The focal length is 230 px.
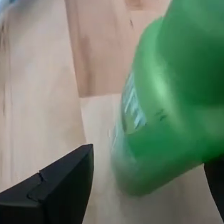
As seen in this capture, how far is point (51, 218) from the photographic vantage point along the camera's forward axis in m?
0.063

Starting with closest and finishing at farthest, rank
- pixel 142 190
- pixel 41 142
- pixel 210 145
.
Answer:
pixel 210 145 < pixel 142 190 < pixel 41 142

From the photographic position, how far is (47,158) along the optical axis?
0.119 meters

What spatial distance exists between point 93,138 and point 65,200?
0.055 metres

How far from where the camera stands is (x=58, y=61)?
0.486 feet

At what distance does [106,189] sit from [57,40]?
0.101 meters

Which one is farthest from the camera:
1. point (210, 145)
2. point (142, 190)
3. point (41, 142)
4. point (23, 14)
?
point (23, 14)

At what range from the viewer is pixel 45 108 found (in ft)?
0.434

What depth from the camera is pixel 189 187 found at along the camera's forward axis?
0.118 metres

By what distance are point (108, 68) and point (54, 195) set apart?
0.100 m

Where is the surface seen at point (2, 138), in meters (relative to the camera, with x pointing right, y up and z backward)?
(-0.056, -0.014, -0.122)

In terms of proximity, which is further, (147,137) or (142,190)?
(142,190)

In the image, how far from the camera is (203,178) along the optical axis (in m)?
0.121

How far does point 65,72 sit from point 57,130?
0.127 ft

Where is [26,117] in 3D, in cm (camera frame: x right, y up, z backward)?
(-4.6, -0.3, -12.9)

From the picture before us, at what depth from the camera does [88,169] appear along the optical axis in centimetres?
9.5

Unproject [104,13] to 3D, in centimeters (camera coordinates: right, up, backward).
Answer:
(-0.5, 7.3, -17.4)

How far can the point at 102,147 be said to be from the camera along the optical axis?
4.89 inches

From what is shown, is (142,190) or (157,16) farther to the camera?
(157,16)

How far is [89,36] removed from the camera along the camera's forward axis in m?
0.161

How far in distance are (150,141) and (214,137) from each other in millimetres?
18

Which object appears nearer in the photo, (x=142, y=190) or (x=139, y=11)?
(x=142, y=190)

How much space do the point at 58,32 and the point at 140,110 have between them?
11.9 cm
